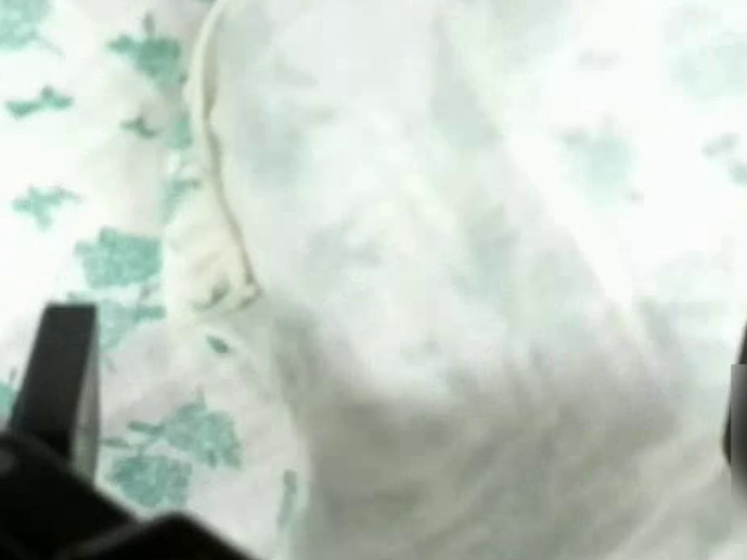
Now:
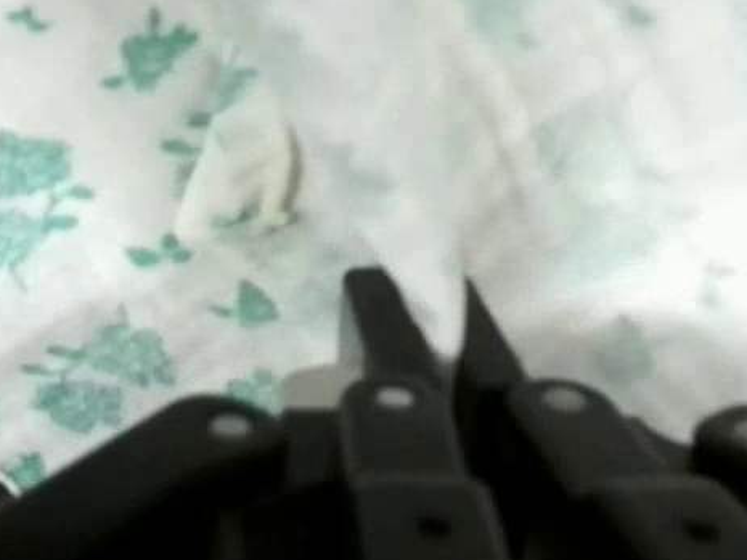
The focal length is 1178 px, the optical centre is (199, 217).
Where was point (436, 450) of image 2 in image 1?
on the gripper
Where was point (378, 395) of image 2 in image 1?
on the gripper
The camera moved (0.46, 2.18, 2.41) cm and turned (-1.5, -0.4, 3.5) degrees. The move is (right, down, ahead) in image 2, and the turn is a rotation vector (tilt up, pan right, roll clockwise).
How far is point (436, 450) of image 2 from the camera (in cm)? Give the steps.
Match in image 1: it moves with the camera, so can't triangulate
Depth ≈ 11.7 cm
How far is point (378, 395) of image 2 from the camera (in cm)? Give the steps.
Match in image 1: it moves with the camera, so can't triangulate
Depth ≈ 12.8 cm
